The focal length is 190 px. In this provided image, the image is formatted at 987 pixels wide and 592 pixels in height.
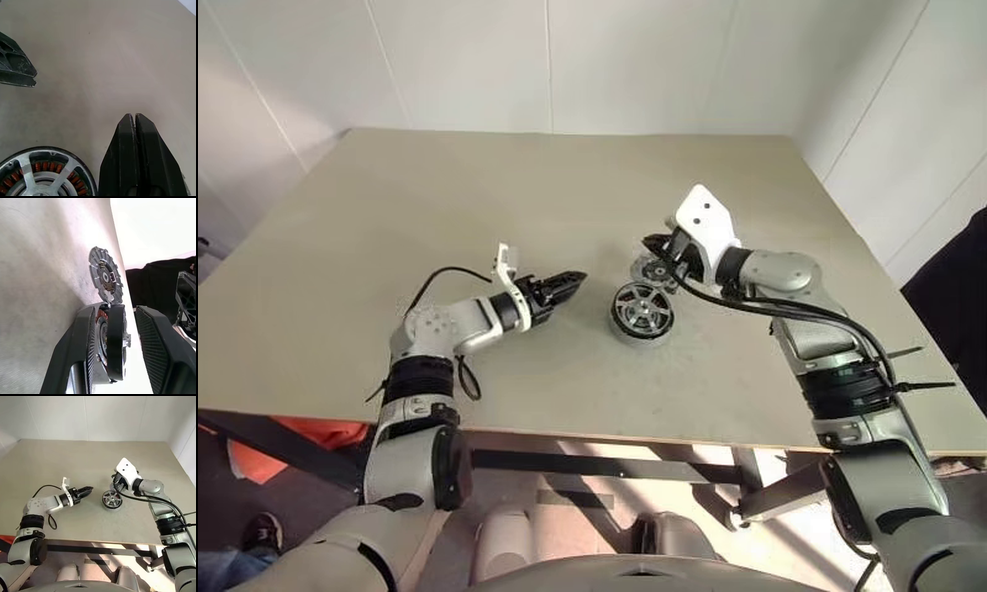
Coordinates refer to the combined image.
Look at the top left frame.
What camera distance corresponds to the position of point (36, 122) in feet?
0.671

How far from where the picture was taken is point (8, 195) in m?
0.139

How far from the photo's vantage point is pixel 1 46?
120 mm

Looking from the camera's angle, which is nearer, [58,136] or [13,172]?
[13,172]

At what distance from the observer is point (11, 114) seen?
0.660ft

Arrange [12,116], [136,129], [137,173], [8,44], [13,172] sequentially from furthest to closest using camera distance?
[12,116]
[13,172]
[8,44]
[136,129]
[137,173]

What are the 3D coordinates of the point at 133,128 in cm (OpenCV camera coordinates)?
(1.7, 1.4, 8.6)

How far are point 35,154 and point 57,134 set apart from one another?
0.169 feet

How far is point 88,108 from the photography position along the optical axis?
0.780 ft

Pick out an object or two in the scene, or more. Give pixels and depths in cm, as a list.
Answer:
- spoked rotor (35, 181): 13.9 cm

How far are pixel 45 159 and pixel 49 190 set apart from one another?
2.6 centimetres

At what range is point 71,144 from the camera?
201 millimetres

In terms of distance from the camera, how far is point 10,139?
0.608ft

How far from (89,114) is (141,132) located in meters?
0.156

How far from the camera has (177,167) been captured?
0.067 metres

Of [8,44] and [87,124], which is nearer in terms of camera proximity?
[8,44]

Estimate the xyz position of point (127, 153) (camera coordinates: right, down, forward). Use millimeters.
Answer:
(11, 20, 69)

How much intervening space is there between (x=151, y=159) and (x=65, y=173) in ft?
0.309
